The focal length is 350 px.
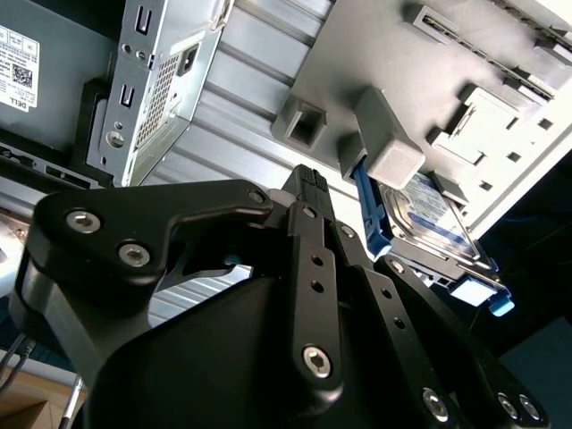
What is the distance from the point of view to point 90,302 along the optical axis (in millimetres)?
70

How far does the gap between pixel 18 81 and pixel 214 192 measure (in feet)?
0.543

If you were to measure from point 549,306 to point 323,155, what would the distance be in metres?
1.687

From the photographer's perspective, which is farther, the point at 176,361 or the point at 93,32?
the point at 93,32

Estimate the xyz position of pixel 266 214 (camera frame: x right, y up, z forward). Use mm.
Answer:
(-6, -1, 114)

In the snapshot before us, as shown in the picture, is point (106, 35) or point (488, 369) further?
point (106, 35)

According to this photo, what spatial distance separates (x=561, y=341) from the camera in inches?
58.91

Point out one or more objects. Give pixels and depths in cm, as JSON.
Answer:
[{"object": "grey fixture tray", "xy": [358, 54], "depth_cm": 31.5}, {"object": "disk", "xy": [427, 207], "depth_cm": 29.9}]

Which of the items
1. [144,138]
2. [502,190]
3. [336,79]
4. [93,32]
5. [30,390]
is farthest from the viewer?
[30,390]

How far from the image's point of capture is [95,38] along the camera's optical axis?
17.7 cm

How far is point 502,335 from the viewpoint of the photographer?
5.516 ft

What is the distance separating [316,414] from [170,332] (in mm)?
30

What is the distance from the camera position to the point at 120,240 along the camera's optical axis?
0.239ft

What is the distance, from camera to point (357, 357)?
8.0cm

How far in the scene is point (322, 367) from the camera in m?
0.064

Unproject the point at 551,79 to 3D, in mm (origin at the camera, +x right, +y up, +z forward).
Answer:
(240, 120, 314)

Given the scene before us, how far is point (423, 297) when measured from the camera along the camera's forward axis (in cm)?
10.8

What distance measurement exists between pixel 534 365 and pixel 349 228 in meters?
1.957
